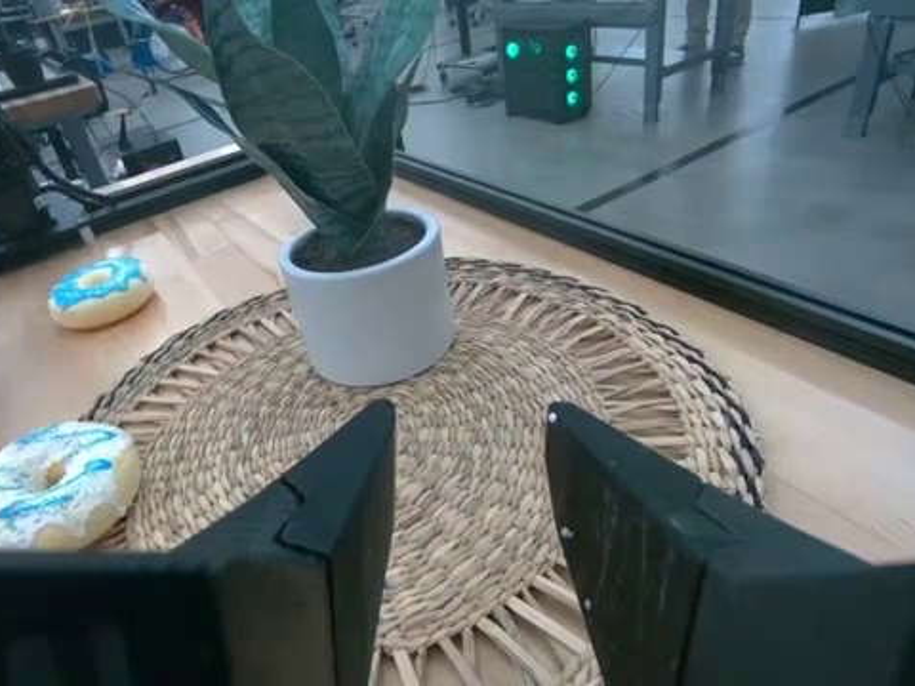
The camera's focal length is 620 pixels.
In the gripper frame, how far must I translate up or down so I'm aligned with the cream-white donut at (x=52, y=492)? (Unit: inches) The gripper should go 4.6 inches down.
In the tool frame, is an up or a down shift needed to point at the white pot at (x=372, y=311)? The gripper should go down.
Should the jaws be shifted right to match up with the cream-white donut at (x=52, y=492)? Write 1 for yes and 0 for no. 0
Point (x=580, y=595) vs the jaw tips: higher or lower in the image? In the image, point (x=580, y=595) appears lower than the jaw tips.
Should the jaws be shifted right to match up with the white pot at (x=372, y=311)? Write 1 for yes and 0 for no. 0
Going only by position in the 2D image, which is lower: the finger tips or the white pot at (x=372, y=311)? In the 2D image, the finger tips appear lower than the white pot at (x=372, y=311).
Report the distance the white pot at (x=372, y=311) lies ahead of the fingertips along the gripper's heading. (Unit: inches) Still 8.9 inches.
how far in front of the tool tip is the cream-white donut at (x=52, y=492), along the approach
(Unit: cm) 15.1 centimetres or so.
